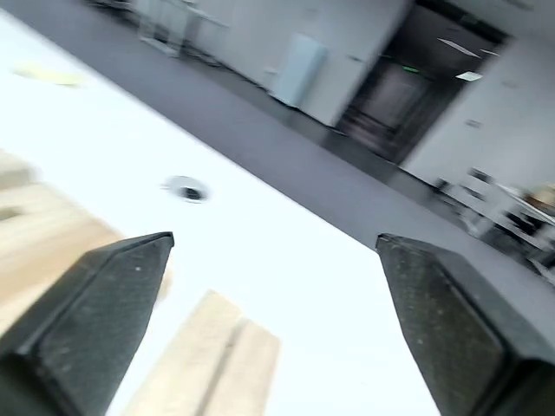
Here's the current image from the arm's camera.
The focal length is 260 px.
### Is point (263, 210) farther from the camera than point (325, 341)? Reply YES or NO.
YES

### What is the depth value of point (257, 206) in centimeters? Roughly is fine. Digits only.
41

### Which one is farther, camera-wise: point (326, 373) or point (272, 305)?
point (272, 305)

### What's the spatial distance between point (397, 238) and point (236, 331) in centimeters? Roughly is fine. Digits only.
17

